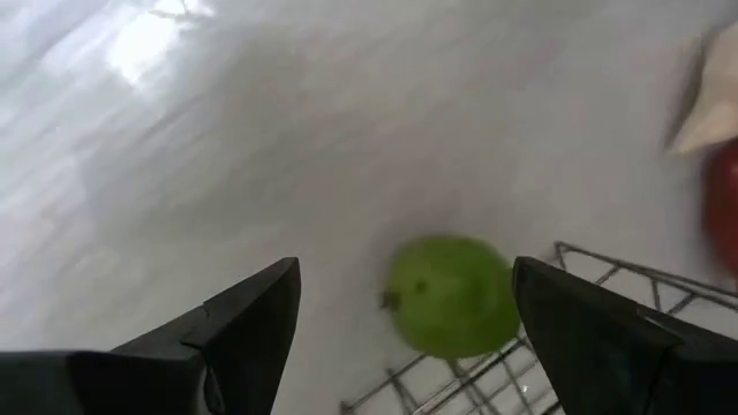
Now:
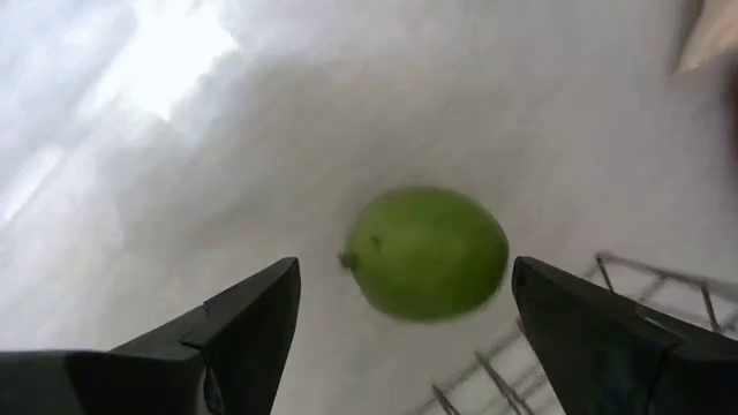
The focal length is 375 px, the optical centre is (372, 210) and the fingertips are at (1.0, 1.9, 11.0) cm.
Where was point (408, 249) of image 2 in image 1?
[447, 295]
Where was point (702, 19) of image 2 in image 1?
[696, 111]
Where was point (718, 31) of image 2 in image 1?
[706, 126]
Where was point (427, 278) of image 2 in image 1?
[461, 321]
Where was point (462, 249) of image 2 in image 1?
[497, 297]
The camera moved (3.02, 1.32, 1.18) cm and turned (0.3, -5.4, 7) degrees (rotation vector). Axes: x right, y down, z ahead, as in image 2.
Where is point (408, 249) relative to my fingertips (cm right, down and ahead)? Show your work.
Same point in image 1: (447, 295)
Lens distortion: small
Without the rotation = (447, 295) rotated by (-0.3, 5.4, -7) degrees = (495, 287)
Disparity in x = 495 - 408 = 87 px
Pixels from centre = 495 - 372 = 123 px
Depth = (focal length · move right - pixels from centre · move ahead) / disparity = (375 · 3.02 - 123 · 1.18) / 87 = (1132.5 - 145.14) / 87 = 987.36 / 87 = 11.3 cm
Right of the camera = (x - centre x) · depth / focal length = (408 - 372) · 11.3 / 375 = 1.1 cm
Down from the camera = (y - centre y) · depth / focal length = (249 - 210) · 11.3 / 375 = 1.2 cm
From the fingertips = (right, down, depth) - fingertips = (1.1, 1.2, 11.3) - (1.0, 1.9, 11.0) = (0.1, -0.7, 0.3) cm
Is that point where the fingertips would close? maybe
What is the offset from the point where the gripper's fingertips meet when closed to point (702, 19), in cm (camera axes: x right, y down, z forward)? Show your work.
Same point in image 1: (696, 111)
Lens distortion: small
Without the rotation = (696, 111) rotated by (-0.3, 5.4, -7) degrees = (746, 60)
Disparity in x = 746 - 702 = 44 px
Pixels from centre = 746 - 372 = 374 px
Depth = (focal length · move right - pixels from centre · move ahead) / disparity = (375 · 3.02 - 374 · 1.18) / 44 = (1132.5 - 441.32) / 44 = 691.18 / 44 = 15.7 cm
Right of the camera ≈ 14.0 cm
Down from the camera ≈ -8.1 cm
From the fingertips = (right, down, depth) - fingertips = (14.0, -8.1, 15.7) - (1.0, 1.9, 11.0) = (13.0, -10.0, 4.7) cm
Is that point where the fingertips would close? no
